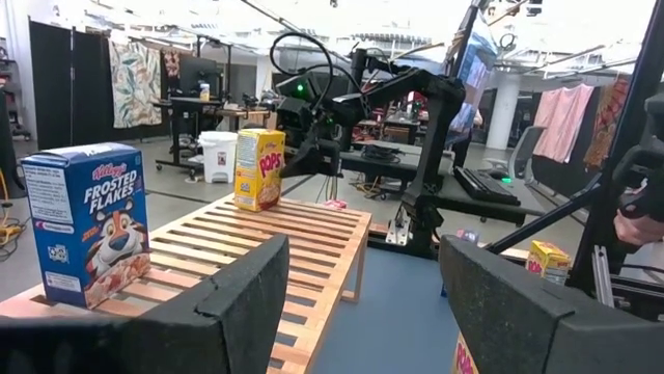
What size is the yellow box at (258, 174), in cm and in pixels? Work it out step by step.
Real size ≈ 12.4 cm
Edges: (257, 210), (261, 129)
Size in the image = sqrt((261 - 257)^2 + (210 - 129)^2) = 81 px
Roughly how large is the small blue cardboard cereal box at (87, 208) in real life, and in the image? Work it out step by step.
Real size ≈ 12.8 cm
Edges: (80, 147), (98, 303)
Size in the image = sqrt((98 - 80)^2 + (303 - 147)^2) = 157 px
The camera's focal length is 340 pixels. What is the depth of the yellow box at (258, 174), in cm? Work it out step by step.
Distance from the camera = focal length * real size / size in the image = 340 * 12.4 / 81 = 52.0 cm
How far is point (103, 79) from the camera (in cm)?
491.5
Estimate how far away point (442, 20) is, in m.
4.89
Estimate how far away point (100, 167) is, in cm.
26.3
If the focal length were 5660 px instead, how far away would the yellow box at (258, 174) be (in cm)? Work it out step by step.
Distance from the camera = focal length * real size / size in the image = 5660 * 12.4 / 81 = 866.5 cm
